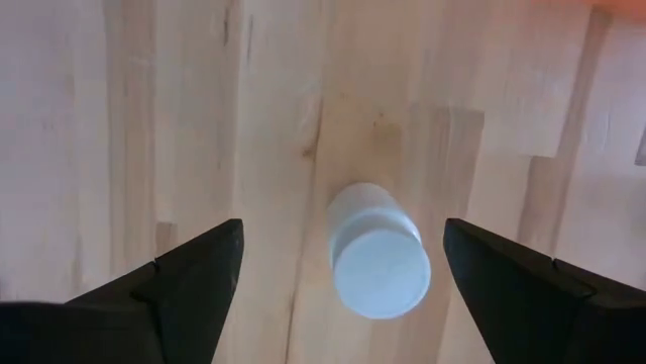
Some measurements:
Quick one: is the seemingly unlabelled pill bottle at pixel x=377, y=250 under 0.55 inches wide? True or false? false
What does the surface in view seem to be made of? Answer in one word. Wood
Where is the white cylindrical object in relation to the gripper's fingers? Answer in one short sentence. It is between the two dark gripper fingers.
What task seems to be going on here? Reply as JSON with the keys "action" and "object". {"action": "grasping or releasing", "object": "white cylindrical item"}
